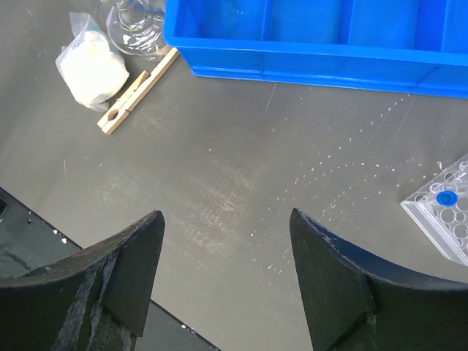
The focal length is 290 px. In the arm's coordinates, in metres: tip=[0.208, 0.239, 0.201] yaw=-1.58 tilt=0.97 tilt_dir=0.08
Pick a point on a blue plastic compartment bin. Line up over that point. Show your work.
Blue plastic compartment bin: at (287, 49)
Spot straight below the gripper: (250, 210)
Offset right in the image: about 0.039 m
Offset up in the image: about 0.142 m
Image right, in the arm's axes = (cos(yaw), sin(yaw)) = (cos(-1.58), sin(-1.58)) = (-0.009, -1.000)
Image up, in the arm's axes = (-sin(yaw), cos(yaw)) = (1.000, -0.009)
Move = offset right * image right + offset up * image up = 0.039 * (-0.009, -1.000) + 0.142 * (1.000, -0.009) = (0.142, -0.040) m
Target = tip + move = (0.208, 0.239) + (0.142, -0.040) = (0.350, 0.199) m
Length of the move = sqrt(0.142^2 + (-0.040)^2) = 0.148 m
Lined up before the move (within 0.02 m)? 0.148 >= 0.02, so no
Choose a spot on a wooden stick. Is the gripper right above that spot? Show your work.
Wooden stick: at (158, 72)
Spot straight below the gripper: (250, 210)
Offset right in the image: about -0.111 m
Offset up in the image: about 0.165 m
Image right, in the arm's axes = (cos(yaw), sin(yaw)) = (cos(-1.58), sin(-1.58)) = (-0.009, -1.000)
Image up, in the arm's axes = (-sin(yaw), cos(yaw)) = (1.000, -0.009)
Move = offset right * image right + offset up * image up = -0.111 * (-0.009, -1.000) + 0.165 * (1.000, -0.009) = (0.166, 0.110) m
Target = tip + move = (0.208, 0.239) + (0.166, 0.110) = (0.374, 0.349) m
Length of the move = sqrt(0.166^2 + 0.110^2) = 0.199 m
Lined up (within 0.02 m)? 0.199 >= 0.02, so no
